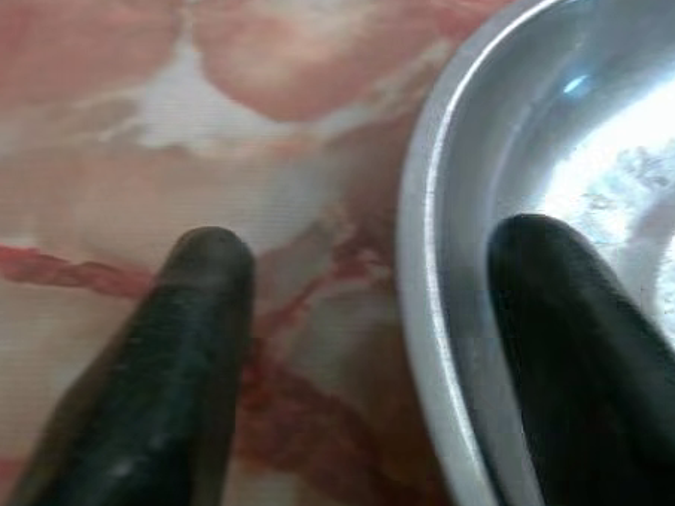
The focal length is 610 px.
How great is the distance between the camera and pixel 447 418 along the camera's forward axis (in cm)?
8.7

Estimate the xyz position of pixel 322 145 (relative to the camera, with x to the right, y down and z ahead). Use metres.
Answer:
(-0.003, -0.025, 0.140)

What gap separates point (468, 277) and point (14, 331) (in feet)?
0.28

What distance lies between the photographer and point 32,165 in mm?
134

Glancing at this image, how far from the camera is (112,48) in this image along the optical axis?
159 millimetres

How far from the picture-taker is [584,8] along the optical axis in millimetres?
134

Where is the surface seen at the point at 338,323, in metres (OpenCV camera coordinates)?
(0.000, 0.013, 0.115)

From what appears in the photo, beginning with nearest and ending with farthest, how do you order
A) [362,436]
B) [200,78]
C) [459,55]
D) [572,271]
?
[572,271] < [362,436] < [459,55] < [200,78]

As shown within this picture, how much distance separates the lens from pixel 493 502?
7.7cm

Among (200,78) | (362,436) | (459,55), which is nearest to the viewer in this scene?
(362,436)

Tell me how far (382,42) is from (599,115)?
60 mm

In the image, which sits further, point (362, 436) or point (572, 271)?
point (362, 436)

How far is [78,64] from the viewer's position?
155mm

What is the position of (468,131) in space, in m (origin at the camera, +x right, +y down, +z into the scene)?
(0.027, -0.025, 0.126)

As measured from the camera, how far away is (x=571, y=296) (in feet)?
0.25

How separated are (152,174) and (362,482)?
0.258ft

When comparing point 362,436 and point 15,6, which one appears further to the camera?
point 15,6

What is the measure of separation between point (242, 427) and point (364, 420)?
0.02 meters

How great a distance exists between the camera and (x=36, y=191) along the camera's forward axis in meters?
0.13

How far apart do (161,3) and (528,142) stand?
112 millimetres

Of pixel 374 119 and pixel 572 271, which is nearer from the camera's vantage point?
pixel 572 271

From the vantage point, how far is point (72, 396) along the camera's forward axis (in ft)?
0.21

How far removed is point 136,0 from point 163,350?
0.14 meters
